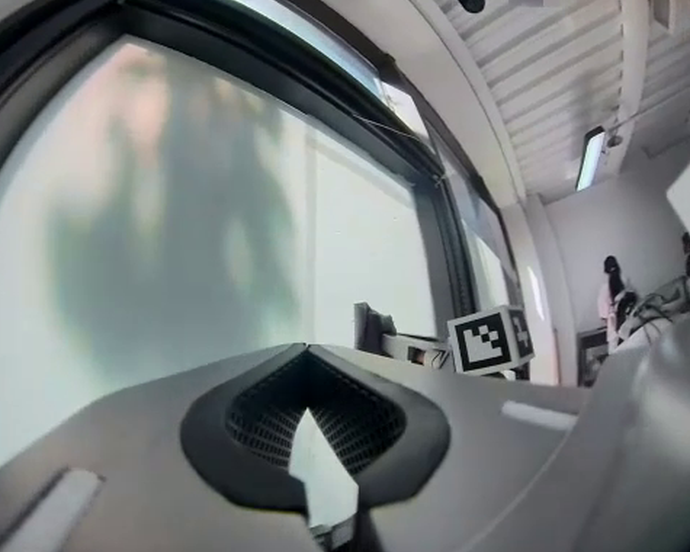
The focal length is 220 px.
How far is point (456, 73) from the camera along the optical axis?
965mm

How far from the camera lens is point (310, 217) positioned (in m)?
0.331

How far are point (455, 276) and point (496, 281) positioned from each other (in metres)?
1.367

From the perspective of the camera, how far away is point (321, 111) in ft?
1.165

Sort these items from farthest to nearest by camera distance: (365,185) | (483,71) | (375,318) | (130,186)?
(483,71)
(365,185)
(375,318)
(130,186)

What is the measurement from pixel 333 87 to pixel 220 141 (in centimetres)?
23.8

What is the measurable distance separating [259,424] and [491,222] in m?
2.629

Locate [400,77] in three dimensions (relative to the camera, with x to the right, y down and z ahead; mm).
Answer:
(312, -924, 796)

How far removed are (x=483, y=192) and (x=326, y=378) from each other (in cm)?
278.7

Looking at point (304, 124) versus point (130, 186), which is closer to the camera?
point (130, 186)

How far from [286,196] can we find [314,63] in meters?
0.255

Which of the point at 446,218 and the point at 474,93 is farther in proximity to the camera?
the point at 474,93

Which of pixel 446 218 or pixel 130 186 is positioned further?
pixel 446 218

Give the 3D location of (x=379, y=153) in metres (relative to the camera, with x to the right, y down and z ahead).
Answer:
(0.097, -0.302, 0.497)

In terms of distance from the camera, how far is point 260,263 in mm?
258

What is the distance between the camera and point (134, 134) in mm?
148

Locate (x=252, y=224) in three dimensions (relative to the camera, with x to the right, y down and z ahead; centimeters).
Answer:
(-11.8, -6.4, 25.6)

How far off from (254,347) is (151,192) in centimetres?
21.2

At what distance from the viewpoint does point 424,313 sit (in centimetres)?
54.5

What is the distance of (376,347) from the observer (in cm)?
34.7

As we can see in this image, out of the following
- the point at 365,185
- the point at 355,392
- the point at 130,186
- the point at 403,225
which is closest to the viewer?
the point at 355,392

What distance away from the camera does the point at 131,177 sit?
15.0 cm

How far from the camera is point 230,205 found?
0.774ft
